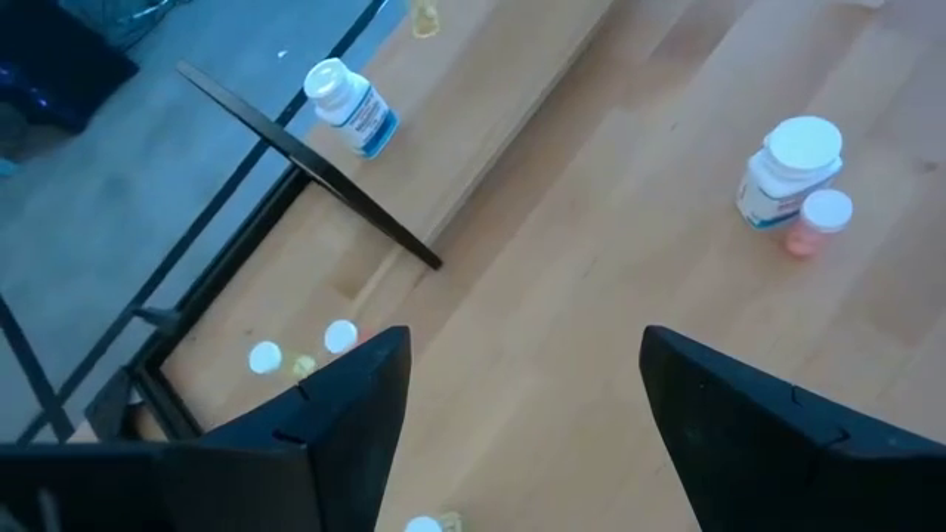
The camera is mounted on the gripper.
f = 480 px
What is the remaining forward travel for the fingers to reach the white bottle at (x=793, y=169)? 8.2 in
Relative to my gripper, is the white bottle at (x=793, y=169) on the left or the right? right
